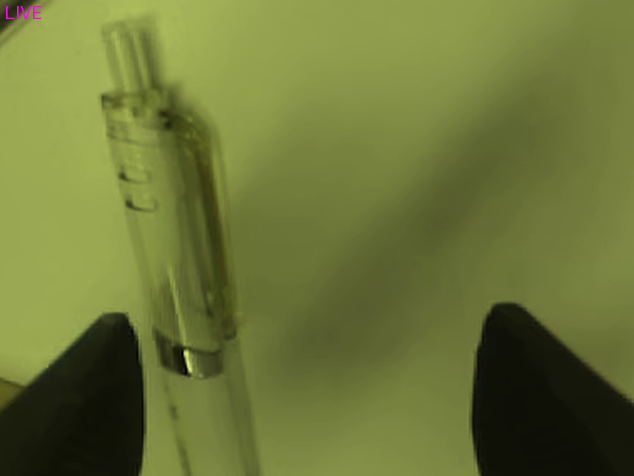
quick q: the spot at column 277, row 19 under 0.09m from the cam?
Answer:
no
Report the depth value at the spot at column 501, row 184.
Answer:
0.139m
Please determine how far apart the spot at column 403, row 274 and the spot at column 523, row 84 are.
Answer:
0.039m
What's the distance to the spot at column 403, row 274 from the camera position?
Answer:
0.147m
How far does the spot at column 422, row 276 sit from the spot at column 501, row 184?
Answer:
0.022m
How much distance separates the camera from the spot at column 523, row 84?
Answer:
0.133m
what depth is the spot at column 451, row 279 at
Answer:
0.147m
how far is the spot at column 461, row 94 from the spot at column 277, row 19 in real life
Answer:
0.032m
